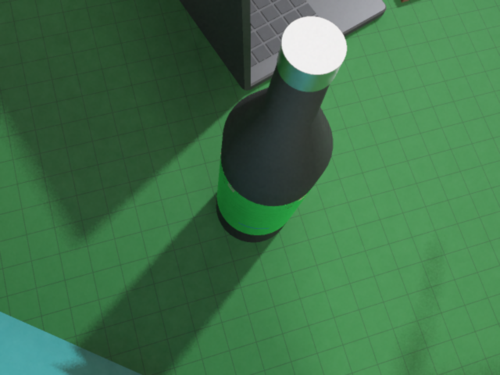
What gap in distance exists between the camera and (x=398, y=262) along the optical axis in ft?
1.677

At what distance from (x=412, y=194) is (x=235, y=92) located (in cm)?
22.3

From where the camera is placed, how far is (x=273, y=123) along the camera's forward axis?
0.282 m

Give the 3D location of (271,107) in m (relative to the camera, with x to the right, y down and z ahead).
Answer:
(0.012, -0.044, 0.272)

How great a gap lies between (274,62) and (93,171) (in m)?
0.229

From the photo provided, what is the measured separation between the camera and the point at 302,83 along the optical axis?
0.762ft

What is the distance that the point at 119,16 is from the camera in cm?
56.4

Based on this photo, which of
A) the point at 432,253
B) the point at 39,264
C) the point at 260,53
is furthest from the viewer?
the point at 260,53

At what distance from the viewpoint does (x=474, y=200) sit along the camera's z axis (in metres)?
0.538

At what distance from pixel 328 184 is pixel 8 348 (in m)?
0.337

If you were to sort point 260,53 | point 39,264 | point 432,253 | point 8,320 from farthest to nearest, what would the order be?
point 260,53
point 432,253
point 39,264
point 8,320

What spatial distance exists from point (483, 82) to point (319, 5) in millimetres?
214

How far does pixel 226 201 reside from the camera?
1.340ft

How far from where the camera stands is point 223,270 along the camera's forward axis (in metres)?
0.493

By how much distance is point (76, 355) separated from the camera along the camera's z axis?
0.406 meters

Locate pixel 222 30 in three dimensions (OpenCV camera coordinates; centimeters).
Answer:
(-2.7, -15.2, 48.0)

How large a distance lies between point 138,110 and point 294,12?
0.212 metres

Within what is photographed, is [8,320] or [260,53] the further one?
[260,53]

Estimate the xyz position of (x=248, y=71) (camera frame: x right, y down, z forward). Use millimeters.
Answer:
(-1, -118, 503)

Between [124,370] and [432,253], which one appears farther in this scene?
[432,253]

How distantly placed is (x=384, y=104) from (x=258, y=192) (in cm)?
28.9

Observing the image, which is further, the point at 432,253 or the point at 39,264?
the point at 432,253

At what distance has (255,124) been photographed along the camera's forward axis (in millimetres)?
296
